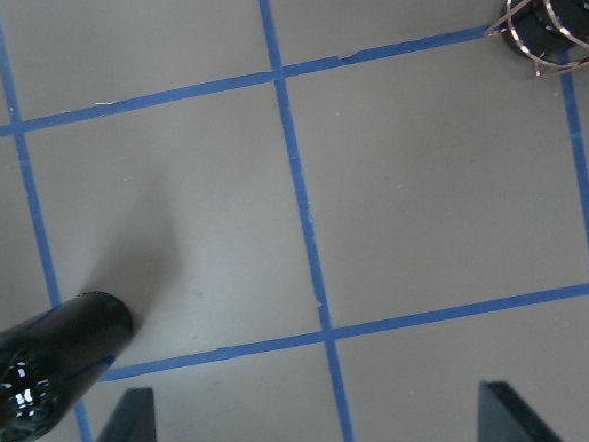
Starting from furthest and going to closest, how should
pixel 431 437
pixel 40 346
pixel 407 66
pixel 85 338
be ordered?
1. pixel 431 437
2. pixel 407 66
3. pixel 85 338
4. pixel 40 346

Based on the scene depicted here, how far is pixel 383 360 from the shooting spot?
0.486m

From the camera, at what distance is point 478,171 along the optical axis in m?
0.467

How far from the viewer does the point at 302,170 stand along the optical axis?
468 millimetres

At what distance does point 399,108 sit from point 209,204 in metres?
0.188

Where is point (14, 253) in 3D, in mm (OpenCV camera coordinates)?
(-257, 30, 479)

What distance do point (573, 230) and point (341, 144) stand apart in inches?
8.55

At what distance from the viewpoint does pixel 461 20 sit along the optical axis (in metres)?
0.454

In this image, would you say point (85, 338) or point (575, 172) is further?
point (575, 172)

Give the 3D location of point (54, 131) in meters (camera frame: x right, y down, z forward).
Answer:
(-0.216, -0.081, 0.466)

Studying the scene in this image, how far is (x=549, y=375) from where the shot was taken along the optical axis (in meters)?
0.486

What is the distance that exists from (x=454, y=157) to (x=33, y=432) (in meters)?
0.380

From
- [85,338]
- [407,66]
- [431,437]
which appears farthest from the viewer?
[431,437]

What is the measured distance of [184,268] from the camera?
0.479m

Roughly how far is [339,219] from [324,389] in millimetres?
156

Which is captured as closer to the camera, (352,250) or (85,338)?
(85,338)

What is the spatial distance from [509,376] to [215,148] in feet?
1.093

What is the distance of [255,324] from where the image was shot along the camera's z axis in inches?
19.03

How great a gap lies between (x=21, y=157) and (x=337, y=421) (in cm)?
37.5

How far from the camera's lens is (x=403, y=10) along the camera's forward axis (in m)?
0.453

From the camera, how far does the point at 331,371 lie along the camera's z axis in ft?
1.599

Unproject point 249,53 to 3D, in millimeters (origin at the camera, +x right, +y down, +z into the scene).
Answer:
(-39, -147, 458)
